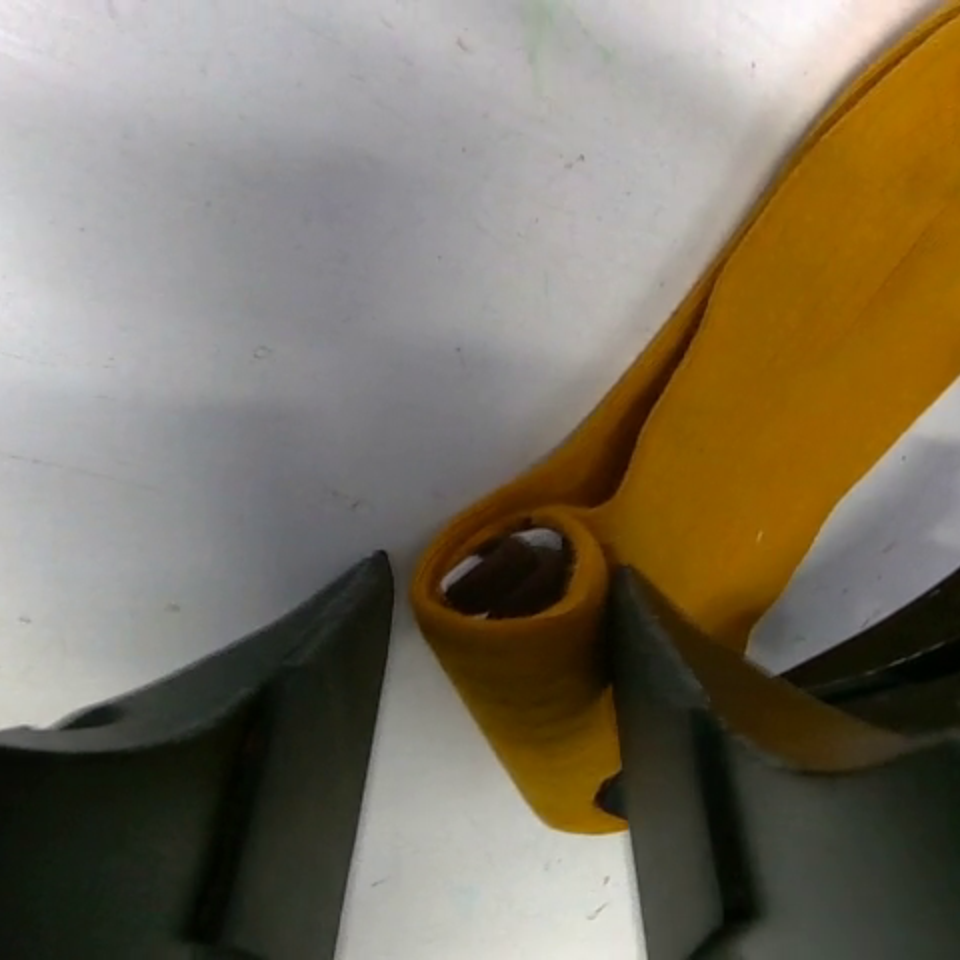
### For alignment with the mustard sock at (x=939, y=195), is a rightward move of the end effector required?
yes

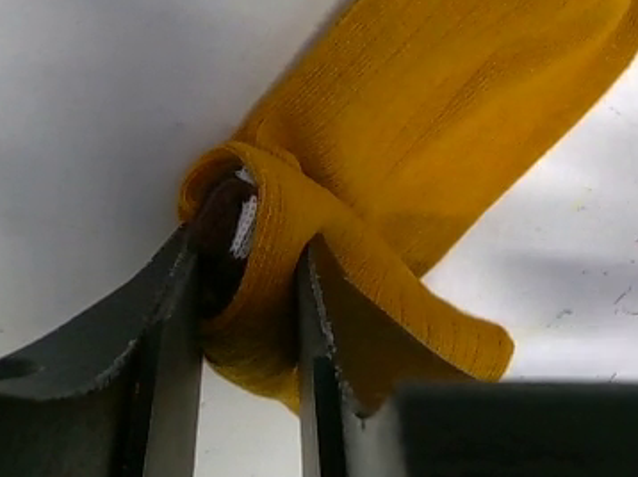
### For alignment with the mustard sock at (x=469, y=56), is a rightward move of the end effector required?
yes

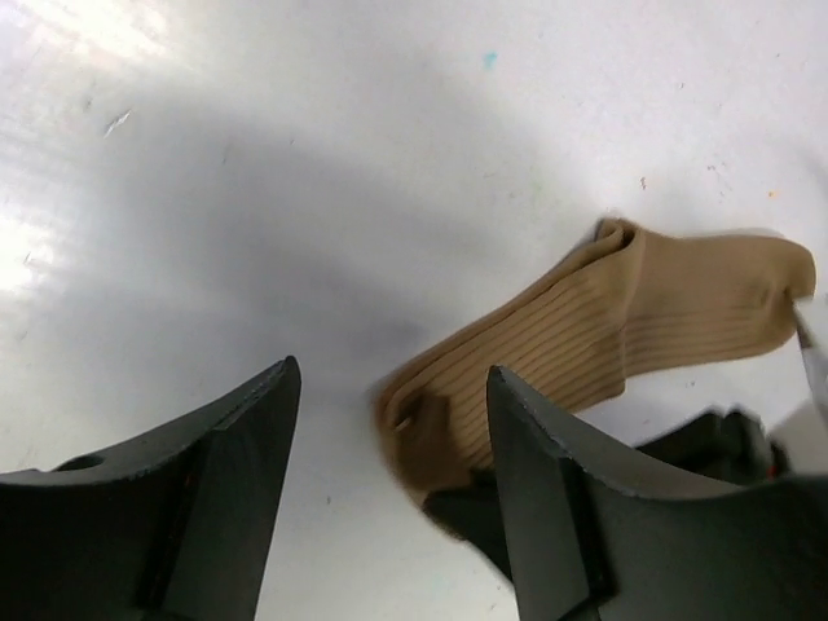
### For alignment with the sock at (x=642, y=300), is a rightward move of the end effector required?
yes

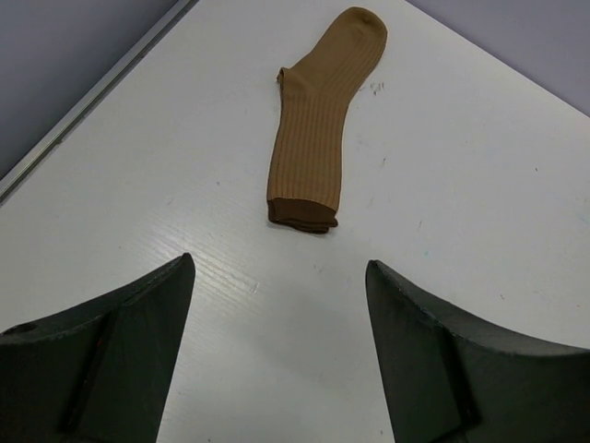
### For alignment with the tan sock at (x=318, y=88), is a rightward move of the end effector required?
yes

